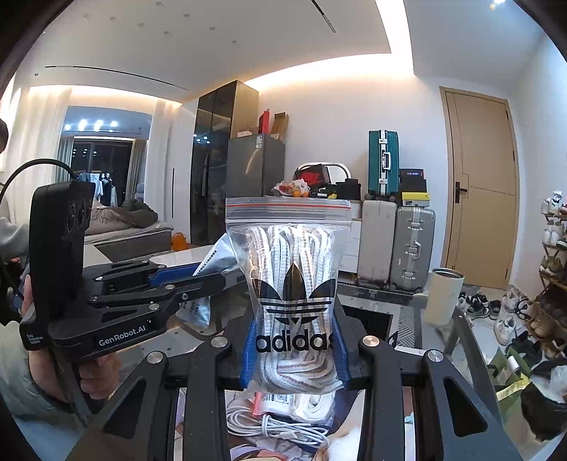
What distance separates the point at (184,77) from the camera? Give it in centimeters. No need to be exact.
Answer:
225 cm.
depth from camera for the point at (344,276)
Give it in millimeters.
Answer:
1950 mm.
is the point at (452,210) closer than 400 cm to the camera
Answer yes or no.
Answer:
Yes.
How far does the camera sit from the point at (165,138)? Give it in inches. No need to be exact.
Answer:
121 in.
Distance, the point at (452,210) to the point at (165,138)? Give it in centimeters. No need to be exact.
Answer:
413 cm.
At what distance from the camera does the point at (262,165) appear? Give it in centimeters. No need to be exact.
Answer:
219 cm.
